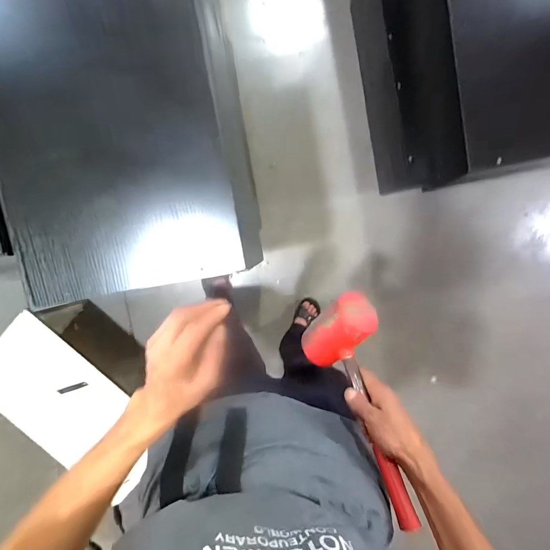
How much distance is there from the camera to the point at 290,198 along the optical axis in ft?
4.08

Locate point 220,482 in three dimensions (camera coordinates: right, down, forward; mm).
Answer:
(-68, 260, 412)

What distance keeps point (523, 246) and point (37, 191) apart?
71.67 inches

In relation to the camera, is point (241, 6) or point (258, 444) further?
point (241, 6)

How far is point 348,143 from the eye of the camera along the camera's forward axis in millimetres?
1297

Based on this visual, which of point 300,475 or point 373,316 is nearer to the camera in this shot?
point 300,475

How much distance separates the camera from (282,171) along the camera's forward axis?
1207 millimetres

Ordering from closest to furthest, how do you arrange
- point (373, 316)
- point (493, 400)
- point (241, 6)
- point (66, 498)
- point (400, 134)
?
point (66, 498)
point (373, 316)
point (400, 134)
point (241, 6)
point (493, 400)

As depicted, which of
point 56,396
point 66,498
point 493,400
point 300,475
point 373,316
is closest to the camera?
point 66,498

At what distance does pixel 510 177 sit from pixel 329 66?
86.7 cm

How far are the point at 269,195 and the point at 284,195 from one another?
0.06 meters

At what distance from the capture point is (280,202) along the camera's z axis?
49.22 inches

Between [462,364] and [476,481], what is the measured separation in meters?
0.67

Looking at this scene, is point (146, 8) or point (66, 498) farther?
point (146, 8)

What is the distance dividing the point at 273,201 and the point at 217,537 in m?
1.10

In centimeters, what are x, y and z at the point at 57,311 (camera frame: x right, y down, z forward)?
(-89.4, 14.9, 135.3)

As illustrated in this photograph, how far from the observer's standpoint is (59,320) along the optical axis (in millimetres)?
1365

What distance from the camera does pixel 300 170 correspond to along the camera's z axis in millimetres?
1212

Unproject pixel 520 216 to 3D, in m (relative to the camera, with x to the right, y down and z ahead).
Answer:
(1.081, -0.256, 1.449)

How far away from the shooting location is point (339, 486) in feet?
1.38

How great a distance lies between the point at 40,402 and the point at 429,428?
81.39 inches

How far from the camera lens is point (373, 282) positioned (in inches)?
55.41

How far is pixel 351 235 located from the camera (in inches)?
52.94
